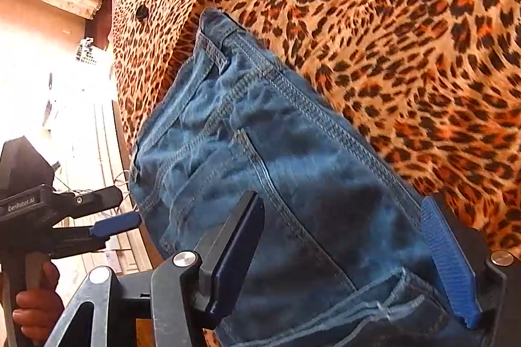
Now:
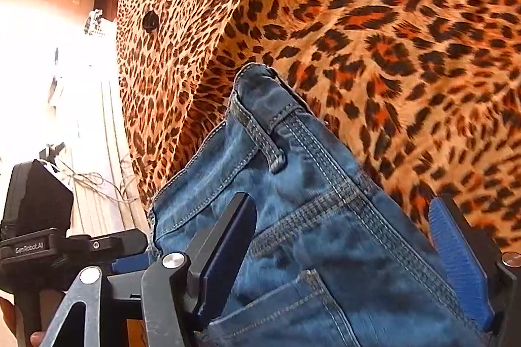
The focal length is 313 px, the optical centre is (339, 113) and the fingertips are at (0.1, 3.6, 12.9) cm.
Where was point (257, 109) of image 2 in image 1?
[212, 34]
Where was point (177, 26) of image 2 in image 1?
[163, 10]
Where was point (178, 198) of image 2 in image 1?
[157, 123]
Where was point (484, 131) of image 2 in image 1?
[363, 22]
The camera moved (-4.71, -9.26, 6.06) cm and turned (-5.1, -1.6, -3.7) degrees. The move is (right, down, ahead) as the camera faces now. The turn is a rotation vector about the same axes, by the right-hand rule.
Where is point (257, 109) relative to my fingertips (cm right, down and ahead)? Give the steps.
Same point in image 1: (212, 34)
Lens distortion: too large to triangulate
Depth by eye ≈ 17.6 cm
Right of the camera = (x - centre x) × depth / focal length = (257 - 339) × 17.6 / 313 = -4.6 cm
Down from the camera = (y - centre y) × depth / focal length = (109 - 113) × 17.6 / 313 = -0.2 cm
From the fingertips = (right, down, depth) - fingertips = (-4.6, -0.2, 17.6) - (0.1, 3.6, 12.9) = (-4.7, -3.8, 4.7) cm
Between the fingers? no
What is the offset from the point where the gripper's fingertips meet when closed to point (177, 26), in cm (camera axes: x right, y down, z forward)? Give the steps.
Same point in image 1: (163, 10)
Lens distortion: too large to triangulate
Depth by eye ≈ 28.0 cm
Right of the camera ≈ -16.6 cm
Down from the camera ≈ -8.9 cm
From the fingertips = (right, down, depth) - fingertips = (-16.6, -8.9, 28.0) - (0.1, 3.6, 12.9) = (-16.7, -12.5, 15.1) cm
Between the fingers? no
